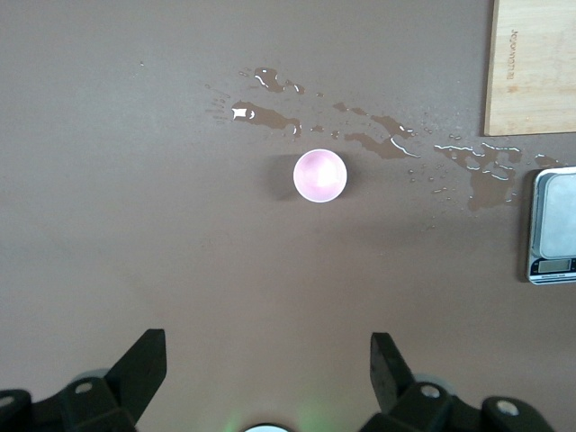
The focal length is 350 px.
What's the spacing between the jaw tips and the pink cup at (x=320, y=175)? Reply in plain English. My estimate: 0.40 meters.
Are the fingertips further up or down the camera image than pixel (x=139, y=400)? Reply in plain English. The fingertips are further up in the camera image.
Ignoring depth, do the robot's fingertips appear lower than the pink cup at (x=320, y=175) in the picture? Yes.
